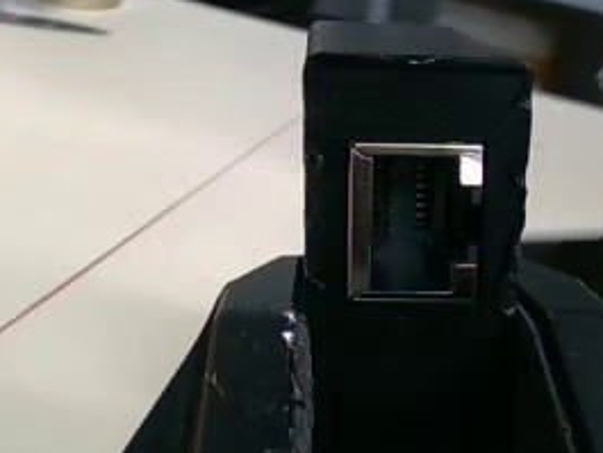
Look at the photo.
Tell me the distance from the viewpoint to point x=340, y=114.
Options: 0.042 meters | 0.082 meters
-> 0.082 meters
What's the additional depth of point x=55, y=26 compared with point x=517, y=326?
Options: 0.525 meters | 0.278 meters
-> 0.525 meters
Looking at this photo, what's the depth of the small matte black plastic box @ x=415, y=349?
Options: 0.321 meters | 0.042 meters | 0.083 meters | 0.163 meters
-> 0.083 meters
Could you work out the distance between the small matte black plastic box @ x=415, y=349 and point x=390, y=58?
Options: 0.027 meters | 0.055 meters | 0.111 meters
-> 0.027 meters
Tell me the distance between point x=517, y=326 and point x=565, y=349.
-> 0.008 meters
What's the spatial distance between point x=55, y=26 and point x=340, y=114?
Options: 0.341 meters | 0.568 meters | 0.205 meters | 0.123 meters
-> 0.568 meters
